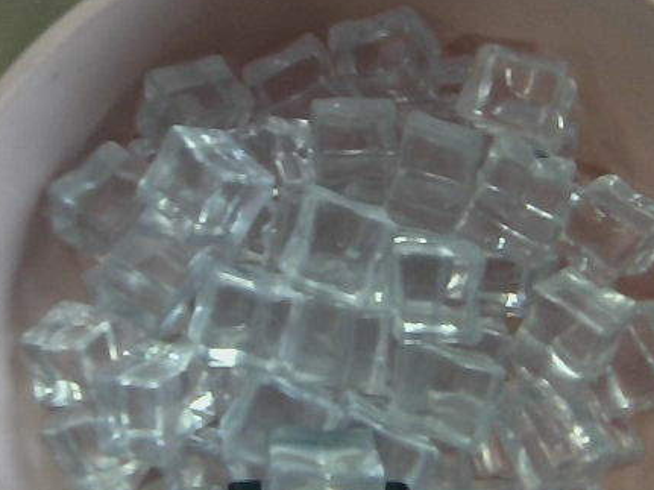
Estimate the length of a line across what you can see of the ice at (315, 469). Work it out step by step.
Actual span ≈ 2.2 cm
Edges: (269, 469), (383, 469)
Apparent span = 383 − 269 = 114 px
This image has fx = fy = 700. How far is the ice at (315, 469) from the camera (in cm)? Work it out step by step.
Depth = focal length × actual span ÷ apparent span = 700 × 2.2 ÷ 114 = 13.5 cm
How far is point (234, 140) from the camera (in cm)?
18.4
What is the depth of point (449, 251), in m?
0.181
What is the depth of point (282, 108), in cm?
19.1
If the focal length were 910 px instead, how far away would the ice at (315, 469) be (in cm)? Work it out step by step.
Depth = focal length × actual span ÷ apparent span = 910 × 2.2 ÷ 114 = 17.6 cm
